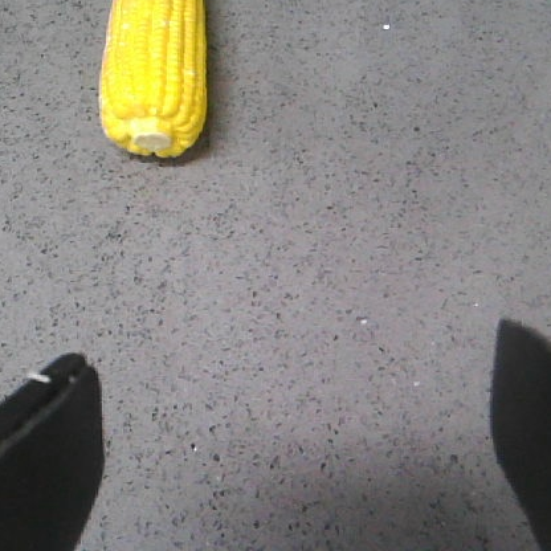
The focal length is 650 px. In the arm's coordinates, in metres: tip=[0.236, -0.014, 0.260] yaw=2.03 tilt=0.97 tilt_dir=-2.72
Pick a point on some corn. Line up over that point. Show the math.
Corn: pixel (154, 37)
Where the gripper would land: (286, 543)
Gap right in the image ≈ -0.062 m
Gap up in the image ≈ 0.213 m
Image right, in the arm's axes = (cos(yaw), sin(yaw)) = (cos(2.03), sin(2.03)) = (-0.443, 0.896)
Image up, in the arm's axes = (-sin(yaw), cos(yaw)) = (-0.896, -0.443)
Move = gap right · image right + gap up · image up = -0.062 · (-0.443, 0.896) + 0.213 · (-0.896, -0.443) = (-0.163, -0.150) m
Target = tip + move = (0.236, -0.014) + (-0.163, -0.150) = (0.073, -0.164) m
Length of the move = √((-0.163)² + (-0.150)²) = 0.222 m
Lined up before the move (within 0.02 m)? 0.222 ≥ 0.02, so no
